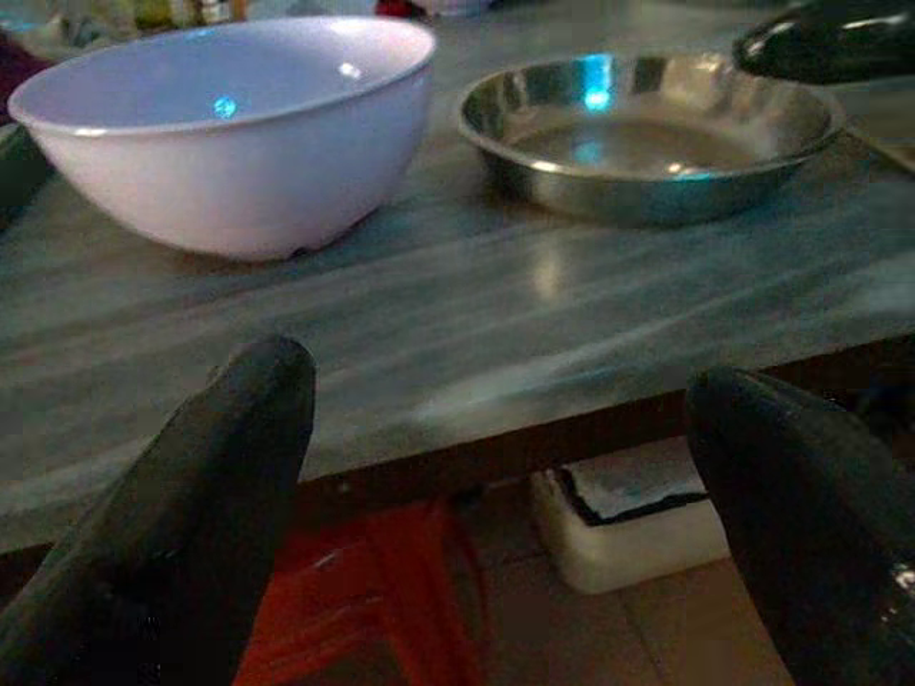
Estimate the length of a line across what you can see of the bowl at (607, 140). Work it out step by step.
Real size ≈ 12.8 cm
Edge pixels: (472, 142), (834, 137)
Size in pixels = √((834 - 472)² + (142 - 137)²) = 362 px
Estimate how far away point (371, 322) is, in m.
0.183
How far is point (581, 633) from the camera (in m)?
0.806
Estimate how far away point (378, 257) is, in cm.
20.9
